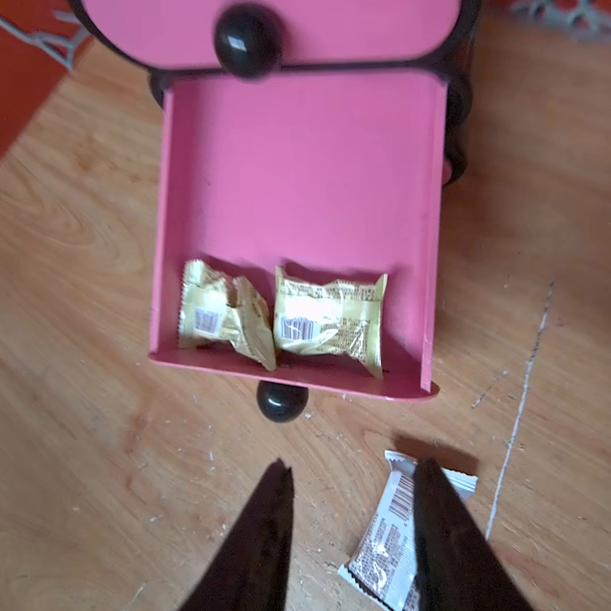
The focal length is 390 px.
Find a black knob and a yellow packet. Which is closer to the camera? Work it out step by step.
Black knob: pixel (246, 30), depth ≈ 16.5 cm
Yellow packet: pixel (223, 311), depth ≈ 23.8 cm
Compare the depths: 16.5 < 23.8
Answer: black knob
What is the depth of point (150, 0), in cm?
18.0
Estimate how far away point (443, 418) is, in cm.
24.8
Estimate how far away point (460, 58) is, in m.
0.190
